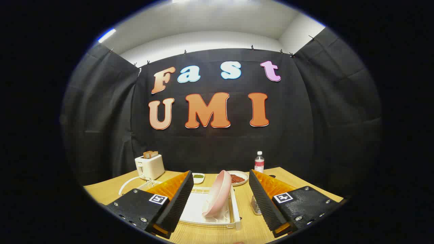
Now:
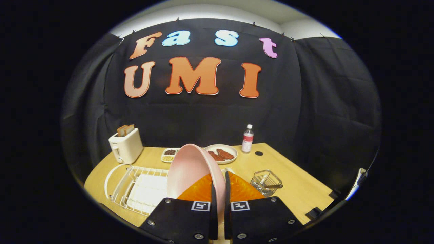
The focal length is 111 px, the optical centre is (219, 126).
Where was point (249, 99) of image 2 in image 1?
[260, 128]
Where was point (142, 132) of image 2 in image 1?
[165, 159]
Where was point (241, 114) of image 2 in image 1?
[253, 142]
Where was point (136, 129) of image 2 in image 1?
[159, 155]
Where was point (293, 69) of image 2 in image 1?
[299, 89]
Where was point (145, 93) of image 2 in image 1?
[168, 126]
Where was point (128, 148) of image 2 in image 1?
[151, 168]
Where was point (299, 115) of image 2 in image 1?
[314, 134]
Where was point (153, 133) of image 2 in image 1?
[175, 160]
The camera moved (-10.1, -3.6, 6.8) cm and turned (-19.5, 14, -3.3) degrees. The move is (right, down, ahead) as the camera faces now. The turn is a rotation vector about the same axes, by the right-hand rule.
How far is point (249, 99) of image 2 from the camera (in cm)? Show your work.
Match in image 1: (260, 128)
Lens distortion: too large to triangulate
Depth by eye: about 76.8 cm
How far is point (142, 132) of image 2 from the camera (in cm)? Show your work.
Match in image 1: (165, 159)
Lens distortion: too large to triangulate
Depth by eye: about 68.6 cm
